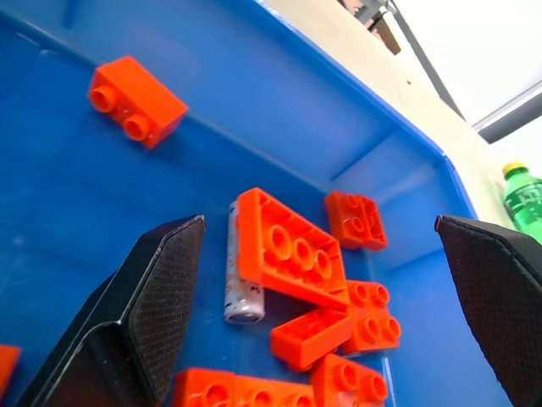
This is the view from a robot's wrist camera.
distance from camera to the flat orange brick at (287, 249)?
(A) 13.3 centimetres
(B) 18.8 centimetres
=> (A)
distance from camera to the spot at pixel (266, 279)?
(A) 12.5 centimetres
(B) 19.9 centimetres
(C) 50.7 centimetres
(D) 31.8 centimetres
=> (A)
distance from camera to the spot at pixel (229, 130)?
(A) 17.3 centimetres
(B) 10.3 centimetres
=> (A)
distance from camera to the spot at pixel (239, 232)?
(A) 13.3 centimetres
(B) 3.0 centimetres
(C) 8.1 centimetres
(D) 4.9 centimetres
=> (A)
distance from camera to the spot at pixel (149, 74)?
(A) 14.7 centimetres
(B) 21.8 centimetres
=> (A)
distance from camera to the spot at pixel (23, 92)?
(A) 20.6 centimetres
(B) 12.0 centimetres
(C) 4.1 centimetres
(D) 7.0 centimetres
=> (B)
